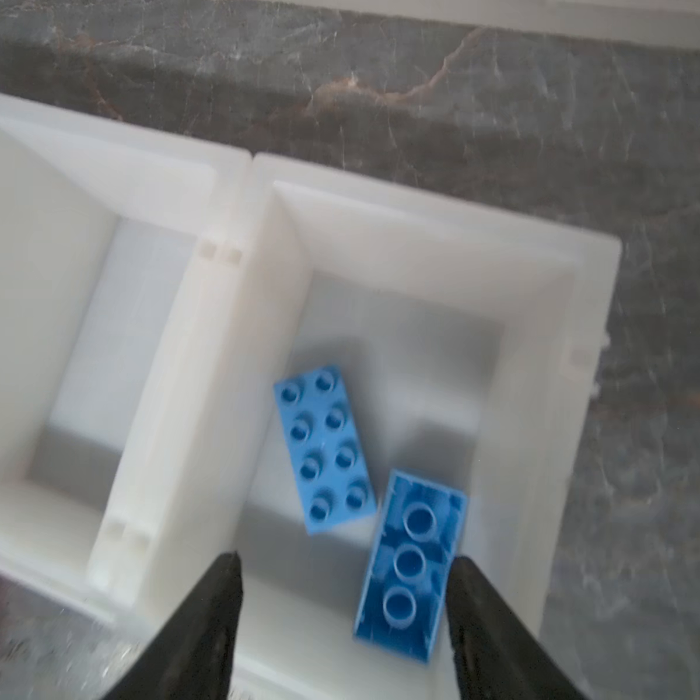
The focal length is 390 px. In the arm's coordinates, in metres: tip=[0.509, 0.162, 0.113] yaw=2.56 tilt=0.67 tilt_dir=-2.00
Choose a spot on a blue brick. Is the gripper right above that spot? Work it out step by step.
Blue brick: at (425, 508)
Going straight down, the gripper lands at: (362, 514)
Gap right in the picture ≈ 0.026 m
Gap up in the picture ≈ 0.002 m
Picture right, in the arm's axes = (cos(yaw), sin(yaw)) = (cos(2.56), sin(2.56)) = (-0.836, 0.549)
Picture up, in the arm's axes = (-sin(yaw), cos(yaw)) = (-0.549, -0.836)
Move = gap right * picture right + gap up * picture up = 0.026 * (-0.836, 0.549) + 0.002 * (-0.549, -0.836) = (-0.023, 0.013) m
New position = tip + move = (0.509, 0.162) + (-0.023, 0.013) = (0.486, 0.175) m
Distance to move = sqrt((-0.023)^2 + 0.013^2) = 0.026 m
Lined up (within 0.02 m)? 0.026 >= 0.02, so no
